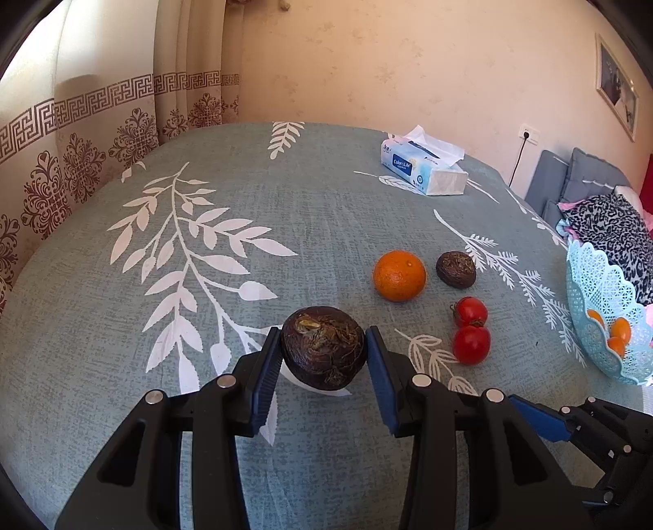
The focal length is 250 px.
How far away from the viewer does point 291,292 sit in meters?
0.183

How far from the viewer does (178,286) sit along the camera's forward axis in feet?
0.565

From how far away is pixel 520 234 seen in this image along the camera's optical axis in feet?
0.981

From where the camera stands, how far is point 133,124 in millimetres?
336

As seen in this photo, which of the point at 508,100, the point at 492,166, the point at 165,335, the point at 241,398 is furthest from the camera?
the point at 492,166

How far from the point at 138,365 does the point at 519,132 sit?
1.689m

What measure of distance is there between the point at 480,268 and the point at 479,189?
0.257 meters

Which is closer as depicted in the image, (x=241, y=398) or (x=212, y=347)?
(x=241, y=398)

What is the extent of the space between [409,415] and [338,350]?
0.149 ft

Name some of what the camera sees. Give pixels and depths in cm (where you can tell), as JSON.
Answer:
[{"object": "tissue pack", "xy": [424, 167], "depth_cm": 31.4}, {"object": "light blue lattice basket", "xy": [600, 293]}, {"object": "teal leaf-print tablecloth", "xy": [204, 244], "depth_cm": 20.9}, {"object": "leopard-print cloth", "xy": [604, 220]}]

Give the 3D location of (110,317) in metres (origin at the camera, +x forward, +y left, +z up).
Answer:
(0.137, 0.162, -0.037)

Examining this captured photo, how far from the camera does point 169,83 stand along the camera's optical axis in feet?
1.222

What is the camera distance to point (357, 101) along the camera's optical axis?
3.004ft

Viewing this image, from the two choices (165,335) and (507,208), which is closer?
(165,335)

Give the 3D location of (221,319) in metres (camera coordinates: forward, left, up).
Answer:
(0.159, 0.069, -0.034)

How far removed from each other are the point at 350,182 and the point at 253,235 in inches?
6.41

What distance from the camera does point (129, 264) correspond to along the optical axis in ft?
0.580

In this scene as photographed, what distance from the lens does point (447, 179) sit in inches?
12.75
